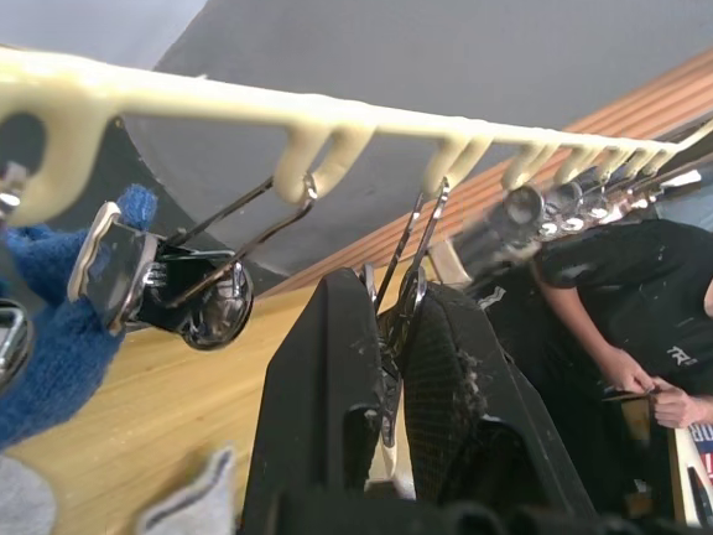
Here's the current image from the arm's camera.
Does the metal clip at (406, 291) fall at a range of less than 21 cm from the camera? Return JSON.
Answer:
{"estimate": true}
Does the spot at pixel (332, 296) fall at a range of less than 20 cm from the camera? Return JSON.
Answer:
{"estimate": true}
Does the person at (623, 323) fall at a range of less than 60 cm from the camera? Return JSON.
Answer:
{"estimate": false}
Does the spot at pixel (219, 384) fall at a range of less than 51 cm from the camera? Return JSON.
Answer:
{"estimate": true}
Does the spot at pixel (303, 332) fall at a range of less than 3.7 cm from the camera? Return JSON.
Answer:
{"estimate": false}
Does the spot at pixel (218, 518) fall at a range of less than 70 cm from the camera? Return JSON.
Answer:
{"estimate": true}
